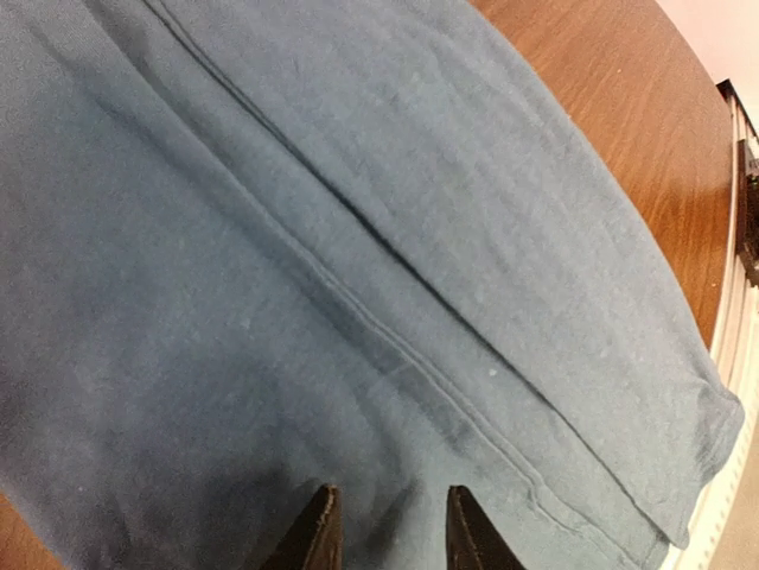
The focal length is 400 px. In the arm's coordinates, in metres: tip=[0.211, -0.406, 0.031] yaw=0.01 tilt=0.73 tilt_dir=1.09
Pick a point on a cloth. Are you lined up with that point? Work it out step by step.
Cloth: pixel (317, 244)
Where the gripper would land if lowered vertically: (374, 489)
Offset right in the picture ≈ -0.019 m
Offset up in the picture ≈ 0.070 m
Picture right, in the arm's axes = (cos(yaw), sin(yaw)) = (cos(0.01), sin(0.01)) = (1.000, 0.010)
Picture up, in the arm's axes = (-sin(yaw), cos(yaw)) = (-0.010, 1.000)
Move = offset right * picture right + offset up * picture up = -0.019 * (1.000, 0.010) + 0.070 * (-0.010, 1.000) = (-0.020, 0.070) m
Target = tip + move = (0.211, -0.406) + (-0.020, 0.070) = (0.191, -0.336) m
Length of the move = sqrt((-0.020)^2 + 0.070^2) = 0.073 m
Lined up (within 0.02 m)? 0.073 >= 0.02, so no
